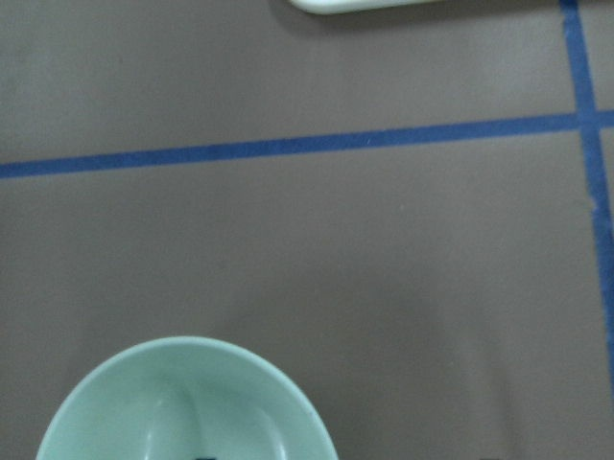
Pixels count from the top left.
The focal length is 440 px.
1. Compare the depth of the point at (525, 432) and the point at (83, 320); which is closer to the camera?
point at (525, 432)
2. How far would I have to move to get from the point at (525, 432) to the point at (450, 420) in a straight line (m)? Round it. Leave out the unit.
0.03
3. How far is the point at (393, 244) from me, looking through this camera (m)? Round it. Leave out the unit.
0.23
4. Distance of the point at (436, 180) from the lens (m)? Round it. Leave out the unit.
0.24
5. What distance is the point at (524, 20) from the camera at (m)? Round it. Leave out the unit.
0.25
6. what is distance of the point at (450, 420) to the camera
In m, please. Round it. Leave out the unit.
0.22
